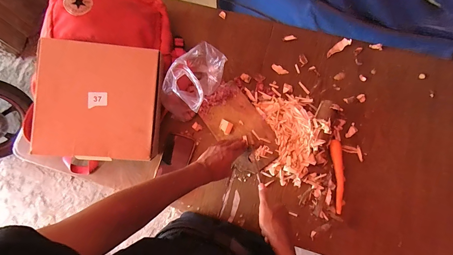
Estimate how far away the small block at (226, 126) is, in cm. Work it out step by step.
Endpoints: (219, 124), (231, 130)
Actual size ≈ 3.6 cm
Size in the image = √((231 − 219)² + (130 − 124)²) = 13 px
Focal length ≈ 250 px
Depth = focal length × actual size ÷ size in the image = 250 × 3.6 ÷ 13 = 69.2 cm
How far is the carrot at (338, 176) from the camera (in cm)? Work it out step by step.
Endpoints: (333, 139), (340, 214)
Actual size ≈ 19.2 cm
Size in the image = √((340 − 333)² + (214 − 139)²) = 75 px
Depth = focal length × actual size ÷ size in the image = 250 × 19.2 ÷ 75 = 64.0 cm
